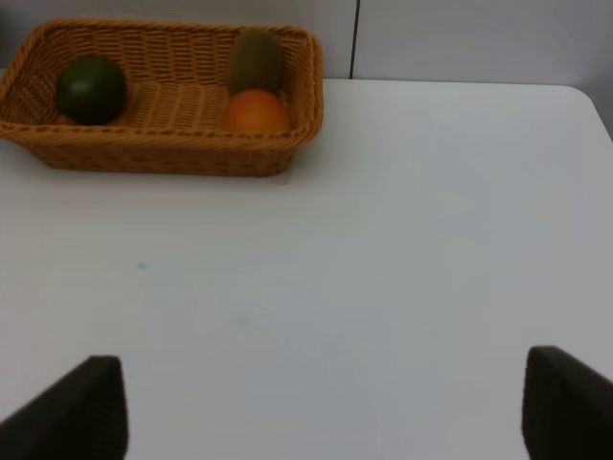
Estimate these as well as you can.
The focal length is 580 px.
- the surface at column 399, row 395 depth estimate: 41.3 cm
- greater camera distance (the surface at column 199, row 34, the surface at column 318, row 112): the surface at column 199, row 34
- the surface at column 428, row 172 range from camera: 58.5 cm
